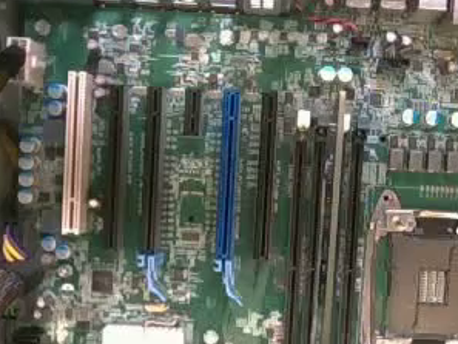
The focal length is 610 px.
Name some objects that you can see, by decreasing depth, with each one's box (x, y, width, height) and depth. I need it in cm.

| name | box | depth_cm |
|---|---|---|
| black memory slot | [253, 93, 26, 166] | 32.5 |
| blue expansion slot | [214, 89, 28, 216] | 32.5 |
| black memory slot | [182, 88, 20, 48] | 32.4 |
| black memory slot | [142, 86, 23, 167] | 32.2 |
| black memory slot | [103, 85, 25, 163] | 32.2 |

